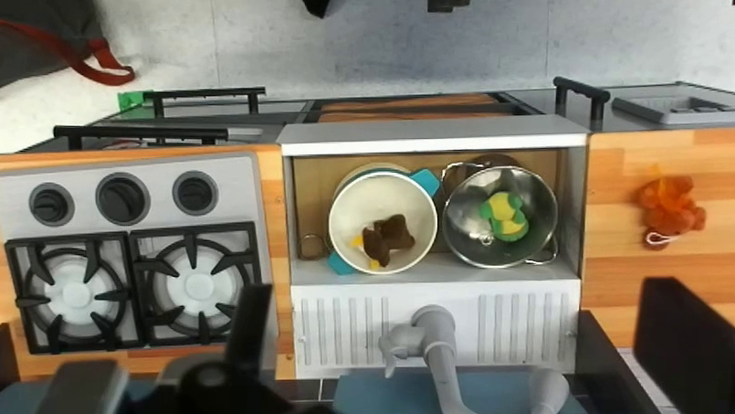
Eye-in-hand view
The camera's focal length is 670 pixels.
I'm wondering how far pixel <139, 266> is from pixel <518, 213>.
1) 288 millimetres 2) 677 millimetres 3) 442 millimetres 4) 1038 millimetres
3
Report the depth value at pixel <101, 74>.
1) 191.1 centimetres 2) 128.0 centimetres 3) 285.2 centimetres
2
